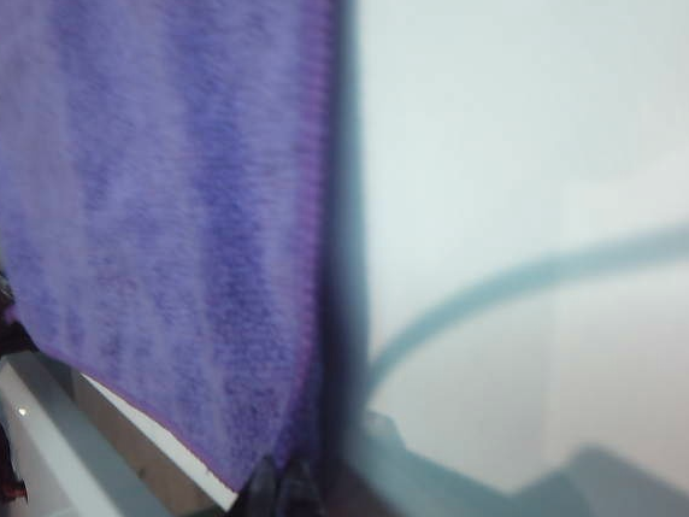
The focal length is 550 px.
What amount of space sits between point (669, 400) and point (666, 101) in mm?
35

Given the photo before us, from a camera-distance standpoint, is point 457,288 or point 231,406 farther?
point 231,406

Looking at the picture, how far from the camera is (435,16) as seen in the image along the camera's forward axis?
0.082 m

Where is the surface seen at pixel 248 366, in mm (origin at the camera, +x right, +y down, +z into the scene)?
(-22, 25, 124)

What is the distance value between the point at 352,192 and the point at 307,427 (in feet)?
0.168

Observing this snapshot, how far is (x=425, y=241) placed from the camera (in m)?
0.091

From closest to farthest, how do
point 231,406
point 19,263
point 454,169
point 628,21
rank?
point 628,21 < point 454,169 < point 231,406 < point 19,263

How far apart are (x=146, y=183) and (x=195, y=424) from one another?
68 millimetres

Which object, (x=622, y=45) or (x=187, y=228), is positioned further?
(x=187, y=228)

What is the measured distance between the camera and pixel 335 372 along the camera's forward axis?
117mm

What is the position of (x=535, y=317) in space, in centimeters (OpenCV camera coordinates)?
(2.7, 0.8, 7.8)

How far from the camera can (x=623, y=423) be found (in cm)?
7.2

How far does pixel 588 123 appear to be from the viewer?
0.223ft

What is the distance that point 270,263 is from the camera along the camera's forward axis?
0.382 feet

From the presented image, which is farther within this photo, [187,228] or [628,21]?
[187,228]

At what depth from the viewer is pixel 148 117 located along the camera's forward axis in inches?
5.72

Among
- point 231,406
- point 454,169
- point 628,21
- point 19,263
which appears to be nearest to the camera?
point 628,21

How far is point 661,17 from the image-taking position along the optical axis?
0.198 feet

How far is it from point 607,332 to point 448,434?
3.6 centimetres

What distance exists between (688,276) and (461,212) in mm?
31

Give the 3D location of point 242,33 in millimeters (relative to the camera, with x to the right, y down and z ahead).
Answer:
(-20, -45, 109)

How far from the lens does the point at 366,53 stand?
93 millimetres

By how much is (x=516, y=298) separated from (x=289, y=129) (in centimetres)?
5.4
